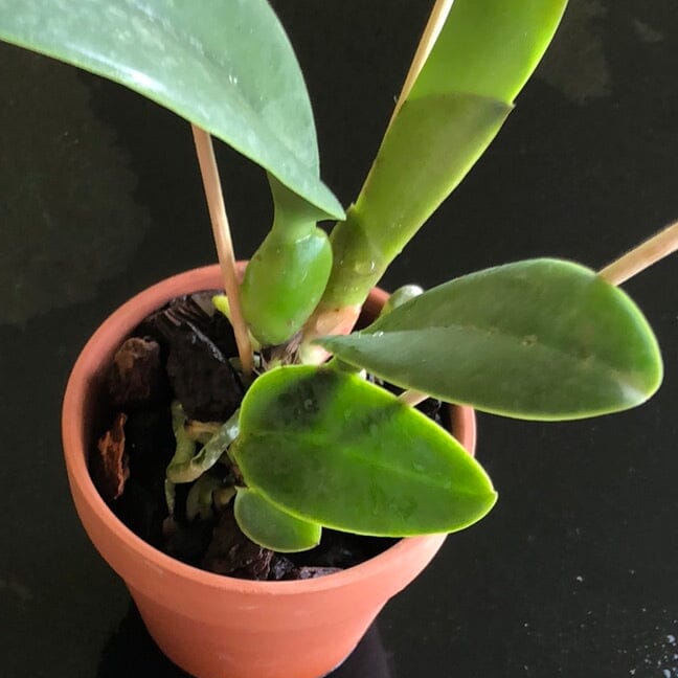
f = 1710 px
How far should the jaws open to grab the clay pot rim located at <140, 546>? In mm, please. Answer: 76
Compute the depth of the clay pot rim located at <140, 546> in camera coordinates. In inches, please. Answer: 13.9
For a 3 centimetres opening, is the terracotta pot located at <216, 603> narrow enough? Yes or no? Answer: No.
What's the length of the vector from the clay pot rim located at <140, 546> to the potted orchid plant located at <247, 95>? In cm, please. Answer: 10.6
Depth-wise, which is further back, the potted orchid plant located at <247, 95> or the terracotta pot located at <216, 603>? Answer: terracotta pot
